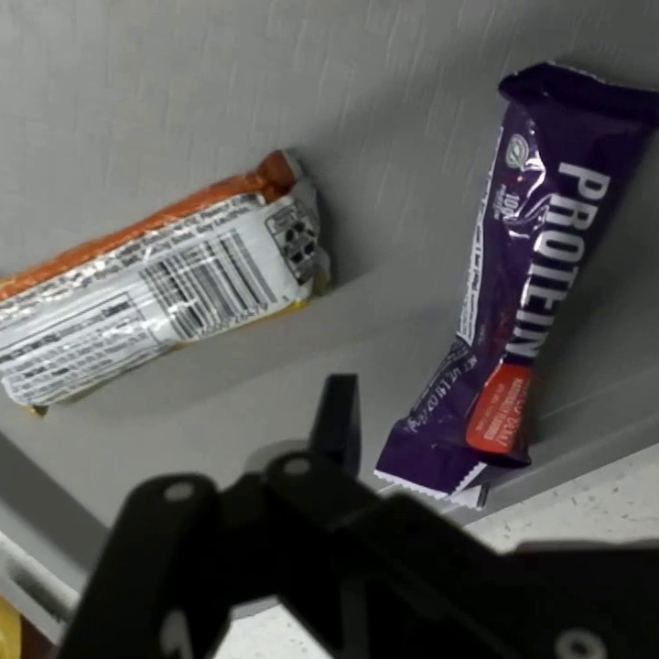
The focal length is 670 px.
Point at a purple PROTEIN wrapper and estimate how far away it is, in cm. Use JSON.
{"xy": [579, 124], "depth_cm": 18.3}
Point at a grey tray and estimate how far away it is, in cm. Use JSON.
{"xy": [30, 117], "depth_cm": 19.4}
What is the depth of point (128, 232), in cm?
18.9
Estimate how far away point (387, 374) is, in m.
0.239
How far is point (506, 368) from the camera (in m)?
0.199
